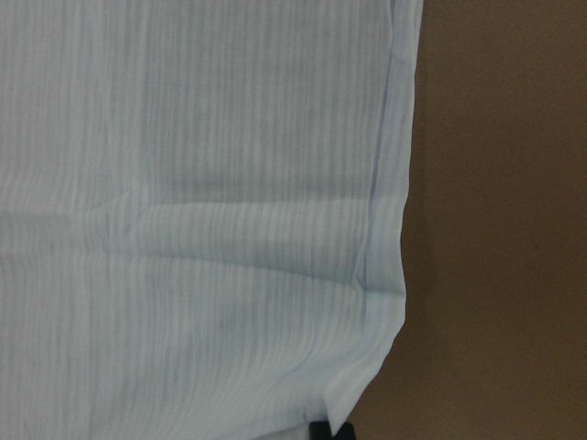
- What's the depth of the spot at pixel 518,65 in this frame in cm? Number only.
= 18.8
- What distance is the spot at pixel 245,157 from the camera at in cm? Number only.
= 20.6
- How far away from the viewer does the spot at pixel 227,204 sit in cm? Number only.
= 20.8
